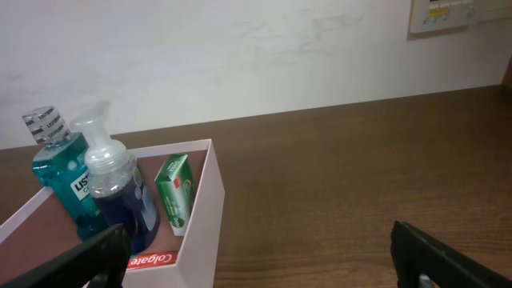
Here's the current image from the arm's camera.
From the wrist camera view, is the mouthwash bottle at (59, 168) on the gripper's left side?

yep

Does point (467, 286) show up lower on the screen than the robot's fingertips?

Yep.

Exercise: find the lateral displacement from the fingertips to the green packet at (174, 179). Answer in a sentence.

In the left-right direction, the green packet at (174, 179) is displaced from the claw by 8.9 cm to the left.

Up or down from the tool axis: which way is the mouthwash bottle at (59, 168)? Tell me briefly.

Move the gripper down.

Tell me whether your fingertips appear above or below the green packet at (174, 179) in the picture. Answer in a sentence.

In the picture, the fingertips are below the green packet at (174, 179).

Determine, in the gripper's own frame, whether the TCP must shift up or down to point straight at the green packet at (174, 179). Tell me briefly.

You'd move down.

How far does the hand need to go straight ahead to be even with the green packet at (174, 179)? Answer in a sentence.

The approach-axis offset between the TCP and the green packet at (174, 179) is 17.3 cm.

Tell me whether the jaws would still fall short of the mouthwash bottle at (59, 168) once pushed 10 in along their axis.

nope

